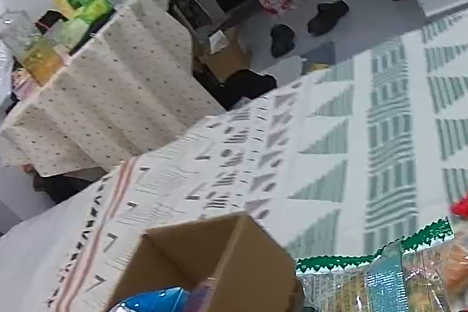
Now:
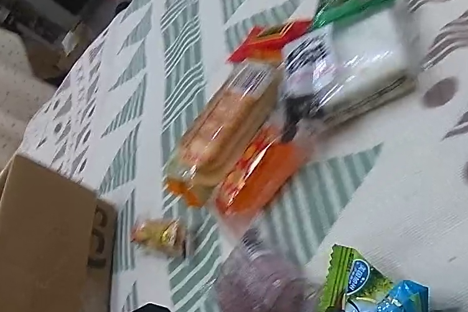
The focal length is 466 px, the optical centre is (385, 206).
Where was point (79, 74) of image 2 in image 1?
[261, 113]
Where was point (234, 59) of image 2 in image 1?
[456, 211]
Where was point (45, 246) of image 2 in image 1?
[255, 301]
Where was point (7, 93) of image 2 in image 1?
[164, 82]
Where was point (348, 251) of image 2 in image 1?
out of view
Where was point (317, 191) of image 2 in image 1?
out of view
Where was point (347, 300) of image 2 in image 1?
out of view
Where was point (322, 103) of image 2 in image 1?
out of view
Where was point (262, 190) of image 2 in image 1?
out of view
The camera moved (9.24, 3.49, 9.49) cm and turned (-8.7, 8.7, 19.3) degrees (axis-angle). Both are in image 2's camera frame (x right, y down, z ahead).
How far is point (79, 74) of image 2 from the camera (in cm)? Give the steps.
Same point in image 1: (261, 113)
Lens distortion: too large to triangulate
Estimated depth ≈ 55.9 cm
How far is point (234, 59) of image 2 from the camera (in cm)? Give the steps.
Same point in image 1: (456, 211)
Lens distortion: too large to triangulate
Estimated depth ≈ 29.5 cm
